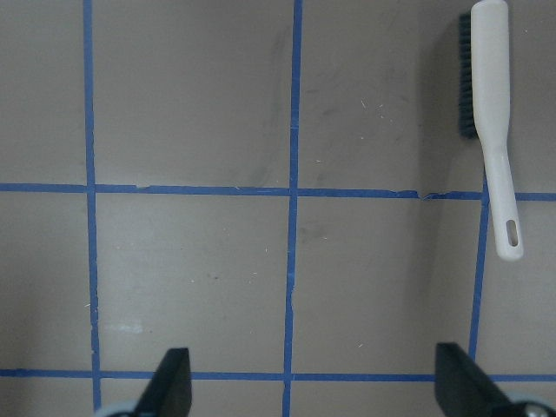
Query: The gripper needs to line up with the brush handle at pixel (508, 239); what side-to-side move does that take? Use centimetres.
Result: 22.2 right
Query: wrist cam: the brush handle at pixel (508, 239) above or below the jaws' center line, how far
Use centimetres.
Result: 0.1 up
Query: Find the depth of the brush handle at pixel (508, 239). Use centimetres.
Result: 41.6
